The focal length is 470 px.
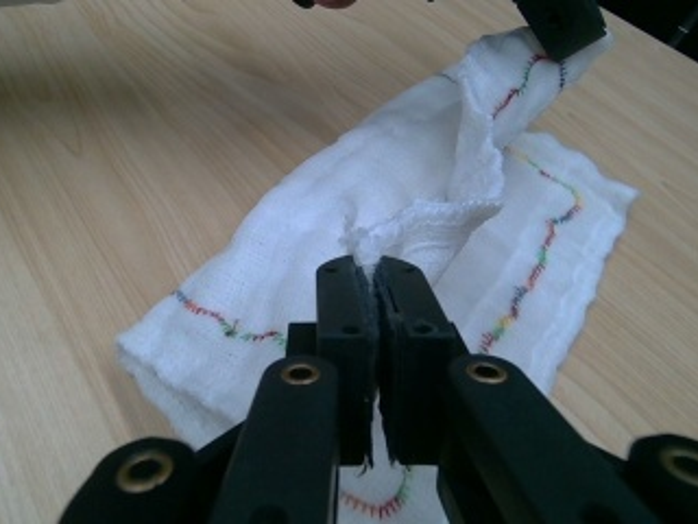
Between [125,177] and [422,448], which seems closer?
[422,448]

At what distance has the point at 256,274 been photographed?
20.3 centimetres

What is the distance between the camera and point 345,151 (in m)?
0.251

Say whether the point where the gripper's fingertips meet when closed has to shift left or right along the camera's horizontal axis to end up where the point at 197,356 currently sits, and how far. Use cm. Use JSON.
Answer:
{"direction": "left", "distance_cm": 6.2}

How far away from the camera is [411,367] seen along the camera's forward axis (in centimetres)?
7.8

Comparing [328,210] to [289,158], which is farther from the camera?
[289,158]

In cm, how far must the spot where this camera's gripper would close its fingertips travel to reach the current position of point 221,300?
9.9

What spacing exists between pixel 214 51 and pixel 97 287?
0.606 ft

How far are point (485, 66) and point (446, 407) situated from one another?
18.3 cm

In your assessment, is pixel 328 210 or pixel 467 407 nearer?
pixel 467 407

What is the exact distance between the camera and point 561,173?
0.952 feet

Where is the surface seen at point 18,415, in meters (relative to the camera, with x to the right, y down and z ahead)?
(-0.115, 0.053, 0.157)

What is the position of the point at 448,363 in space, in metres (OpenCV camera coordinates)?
(0.016, 0.017, 0.078)

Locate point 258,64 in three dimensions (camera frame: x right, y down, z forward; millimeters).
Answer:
(-58, -127, 302)

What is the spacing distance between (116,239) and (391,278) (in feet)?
0.515

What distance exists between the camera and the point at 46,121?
0.240 metres

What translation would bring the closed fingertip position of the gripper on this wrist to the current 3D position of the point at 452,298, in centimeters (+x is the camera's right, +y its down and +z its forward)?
(4.4, 0.8, 10.9)

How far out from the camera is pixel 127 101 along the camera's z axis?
0.259 meters

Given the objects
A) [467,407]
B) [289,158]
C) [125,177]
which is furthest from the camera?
[289,158]

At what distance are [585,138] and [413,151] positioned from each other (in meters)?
0.141

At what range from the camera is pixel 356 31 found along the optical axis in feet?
1.142

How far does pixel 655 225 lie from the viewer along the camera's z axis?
11.05 inches

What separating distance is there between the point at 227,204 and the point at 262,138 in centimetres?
5.2

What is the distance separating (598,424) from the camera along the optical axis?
19.9cm

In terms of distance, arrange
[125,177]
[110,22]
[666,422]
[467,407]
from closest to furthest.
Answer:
[467,407], [666,422], [125,177], [110,22]

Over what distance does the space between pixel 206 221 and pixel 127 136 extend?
7.2 centimetres

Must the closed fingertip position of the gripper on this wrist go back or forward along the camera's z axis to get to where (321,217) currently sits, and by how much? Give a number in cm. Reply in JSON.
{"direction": "forward", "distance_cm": 11.0}
